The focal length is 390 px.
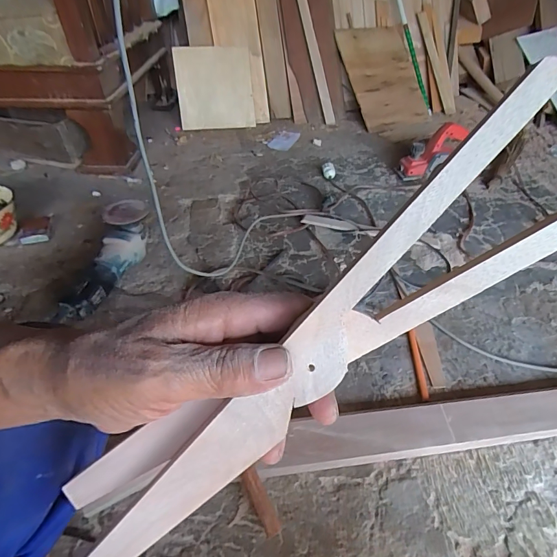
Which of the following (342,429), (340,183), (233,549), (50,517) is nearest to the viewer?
(50,517)

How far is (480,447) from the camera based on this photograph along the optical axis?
54.6 centimetres

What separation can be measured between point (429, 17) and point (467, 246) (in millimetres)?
1197

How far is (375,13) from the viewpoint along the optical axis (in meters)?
1.508

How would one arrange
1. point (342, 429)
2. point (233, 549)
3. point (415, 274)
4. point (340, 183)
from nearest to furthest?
1. point (233, 549)
2. point (342, 429)
3. point (415, 274)
4. point (340, 183)

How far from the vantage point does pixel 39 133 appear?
1.152 meters

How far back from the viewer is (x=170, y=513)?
22.7 centimetres

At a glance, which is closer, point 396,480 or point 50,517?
point 50,517

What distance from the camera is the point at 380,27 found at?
151.8 centimetres

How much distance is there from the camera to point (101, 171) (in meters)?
1.192

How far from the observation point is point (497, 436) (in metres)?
0.537

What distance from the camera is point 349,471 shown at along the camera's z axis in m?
0.551

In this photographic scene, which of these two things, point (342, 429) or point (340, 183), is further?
point (340, 183)

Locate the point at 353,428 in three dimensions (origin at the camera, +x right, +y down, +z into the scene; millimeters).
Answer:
(111, 212, 559)

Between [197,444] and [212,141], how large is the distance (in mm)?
1336

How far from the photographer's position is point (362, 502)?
51.9cm

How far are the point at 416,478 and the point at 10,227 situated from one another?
978mm

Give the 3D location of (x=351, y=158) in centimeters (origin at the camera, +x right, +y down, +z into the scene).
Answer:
(24.9, -40.2, 126.6)

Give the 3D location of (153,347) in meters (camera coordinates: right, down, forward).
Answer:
(-0.055, 0.031, 0.193)

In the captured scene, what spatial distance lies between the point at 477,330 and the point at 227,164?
0.891 meters

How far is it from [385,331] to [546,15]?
2020mm

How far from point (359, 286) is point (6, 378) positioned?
182 mm

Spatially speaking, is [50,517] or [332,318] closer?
[332,318]
